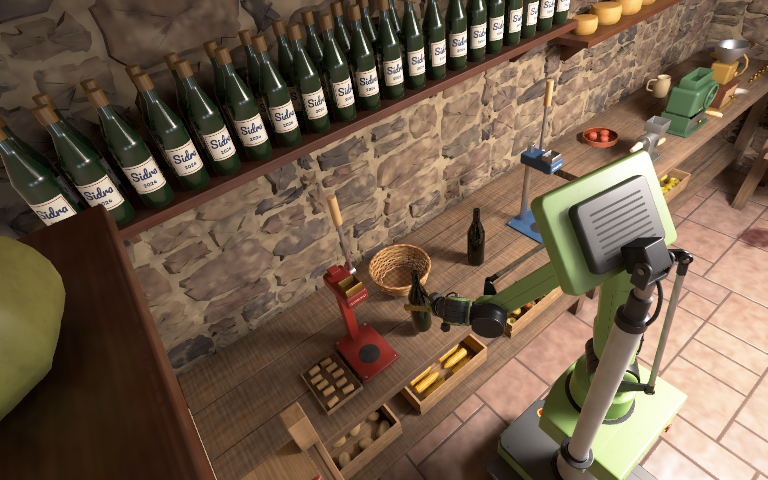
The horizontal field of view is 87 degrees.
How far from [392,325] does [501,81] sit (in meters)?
1.244

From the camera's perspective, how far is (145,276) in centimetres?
130.3

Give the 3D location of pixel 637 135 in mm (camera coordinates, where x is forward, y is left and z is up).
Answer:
(2387, -1498, 618)

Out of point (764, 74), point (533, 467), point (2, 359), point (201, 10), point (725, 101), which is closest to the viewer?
point (2, 359)

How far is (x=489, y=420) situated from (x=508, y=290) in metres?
1.277

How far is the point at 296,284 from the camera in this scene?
1.733 m

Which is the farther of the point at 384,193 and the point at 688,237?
the point at 688,237

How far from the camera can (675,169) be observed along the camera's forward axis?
2929mm

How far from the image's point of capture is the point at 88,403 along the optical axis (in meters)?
0.286

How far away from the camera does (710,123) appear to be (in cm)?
237.6

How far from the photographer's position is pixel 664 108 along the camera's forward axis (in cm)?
233.6

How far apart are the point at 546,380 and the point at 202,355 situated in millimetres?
1762

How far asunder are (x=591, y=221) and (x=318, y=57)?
0.911 m

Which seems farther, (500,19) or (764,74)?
(764,74)

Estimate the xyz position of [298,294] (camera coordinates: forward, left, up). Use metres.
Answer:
(1.757, 0.372, -0.237)

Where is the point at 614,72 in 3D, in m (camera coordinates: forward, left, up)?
(2.517, -1.437, 1.044)

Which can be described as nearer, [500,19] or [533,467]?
[500,19]

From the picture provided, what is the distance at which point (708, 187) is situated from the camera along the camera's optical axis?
3213mm

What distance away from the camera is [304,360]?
1551 millimetres

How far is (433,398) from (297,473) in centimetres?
132.2

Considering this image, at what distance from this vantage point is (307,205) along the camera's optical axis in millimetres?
1577

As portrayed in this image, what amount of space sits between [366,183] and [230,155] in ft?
2.264

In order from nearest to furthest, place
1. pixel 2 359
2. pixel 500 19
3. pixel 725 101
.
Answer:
pixel 2 359
pixel 500 19
pixel 725 101
